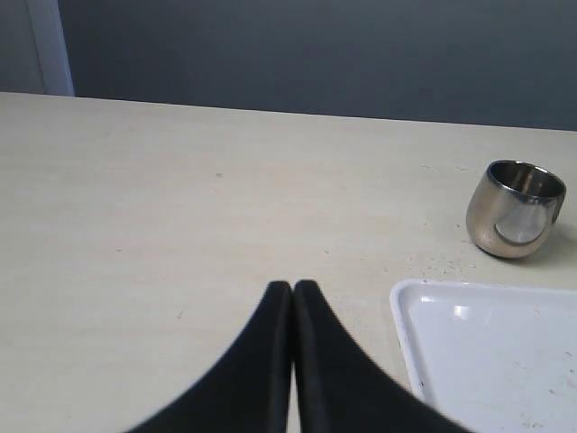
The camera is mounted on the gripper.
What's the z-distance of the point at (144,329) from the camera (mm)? ~332 mm
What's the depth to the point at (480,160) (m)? ~0.626 m
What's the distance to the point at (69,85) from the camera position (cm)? ~87.9 cm
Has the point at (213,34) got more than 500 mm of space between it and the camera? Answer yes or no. yes
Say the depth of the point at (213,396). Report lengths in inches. ~2.6 in
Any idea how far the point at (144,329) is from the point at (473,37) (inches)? ~31.0 in
